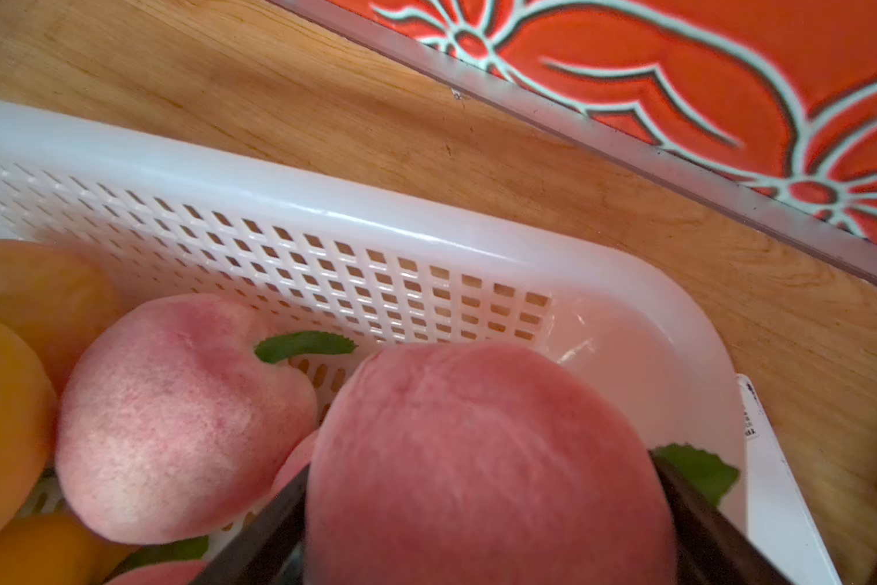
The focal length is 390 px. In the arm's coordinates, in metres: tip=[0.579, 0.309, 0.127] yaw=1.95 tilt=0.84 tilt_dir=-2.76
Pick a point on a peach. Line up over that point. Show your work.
Peach: at (183, 422)
Going straight down, the gripper lands at: (487, 451)
Offset right in the picture ≈ -0.096 m
Offset up in the picture ≈ 0.011 m
Picture right, in the arm's axes = (cos(yaw), sin(yaw)) = (cos(1.95), sin(1.95)) = (-0.370, 0.929)
Picture up, in the arm's axes = (-sin(yaw), cos(yaw)) = (-0.929, -0.370)
Move = offset right * picture right + offset up * picture up = -0.096 * (-0.370, 0.929) + 0.011 * (-0.929, -0.370) = (0.025, -0.093) m
Goal = tip + move = (0.579, 0.309) + (0.025, -0.093) = (0.604, 0.216) m
Distance to move = sqrt(0.025^2 + (-0.093)^2) = 0.096 m
Lined up to begin with (within 0.02 m)? 0.096 >= 0.02, so no
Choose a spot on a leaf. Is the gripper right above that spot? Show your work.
Leaf: at (700, 465)
Going straight down, the gripper lands at: (487, 451)
Offset right in the picture ≈ 0.050 m
Offset up in the picture ≈ 0.004 m
Picture right, in the arm's axes = (cos(yaw), sin(yaw)) = (cos(1.95), sin(1.95)) = (-0.370, 0.929)
Picture up, in the arm's axes = (-sin(yaw), cos(yaw)) = (-0.929, -0.370)
Move = offset right * picture right + offset up * picture up = 0.050 * (-0.370, 0.929) + 0.004 * (-0.929, -0.370) = (-0.022, 0.045) m
Goal = tip + move = (0.579, 0.309) + (-0.022, 0.045) = (0.557, 0.354) m
Distance to move = sqrt((-0.022)^2 + 0.045^2) = 0.050 m
Lined up (within 0.02 m)? 0.050 >= 0.02, so no
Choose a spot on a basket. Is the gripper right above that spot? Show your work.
Basket: at (368, 263)
Going straight down, the gripper lands at: (487, 451)
Offset right in the picture ≈ -0.040 m
Offset up in the picture ≈ 0.058 m
Picture right, in the arm's axes = (cos(yaw), sin(yaw)) = (cos(1.95), sin(1.95)) = (-0.370, 0.929)
Picture up, in the arm's axes = (-sin(yaw), cos(yaw)) = (-0.929, -0.370)
Move = offset right * picture right + offset up * picture up = -0.040 * (-0.370, 0.929) + 0.058 * (-0.929, -0.370) = (-0.039, -0.059) m
Goal = tip + move = (0.579, 0.309) + (-0.039, -0.059) = (0.540, 0.250) m
Distance to move = sqrt((-0.039)^2 + (-0.059)^2) = 0.071 m
Lined up (within 0.02 m)? 0.071 >= 0.02, so no
